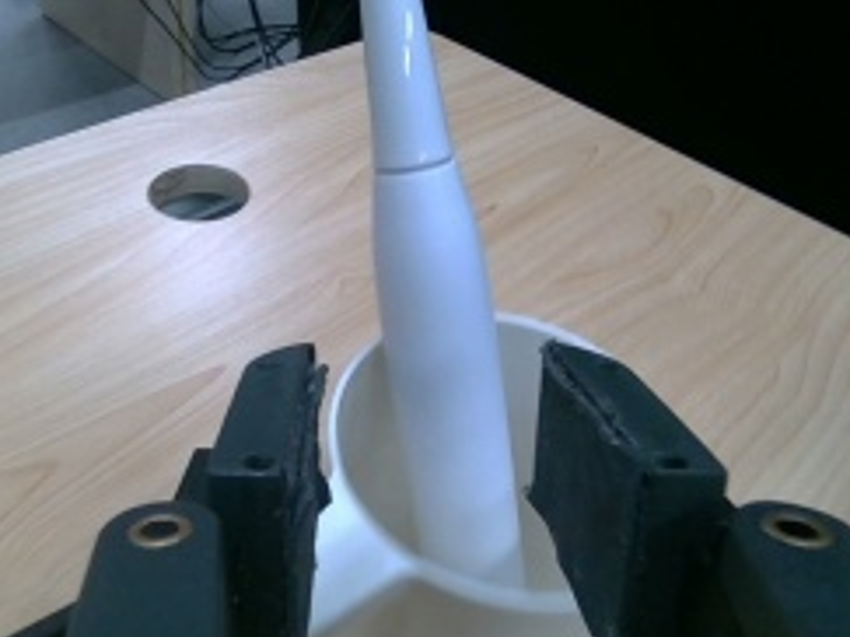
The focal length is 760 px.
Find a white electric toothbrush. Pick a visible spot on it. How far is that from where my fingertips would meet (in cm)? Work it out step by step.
Where the fingertips would meet: at (414, 414), depth ≈ 11.4 cm
White electric toothbrush: at (438, 341), depth ≈ 14.7 cm
Ahead = object depth - fingertip depth = 14.7 - 11.4 = 3.3 cm
Right of the fingertips ≈ 0.8 cm
Down from the fingertips ≈ -1.2 cm
Straight-line distance = √(ahead² + right² + down²) = √(3.3² + 0.8² + (-1.2)²) = 3.6 cm
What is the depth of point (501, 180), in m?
0.404
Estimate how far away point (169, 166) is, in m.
0.386
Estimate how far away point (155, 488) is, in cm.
25.3
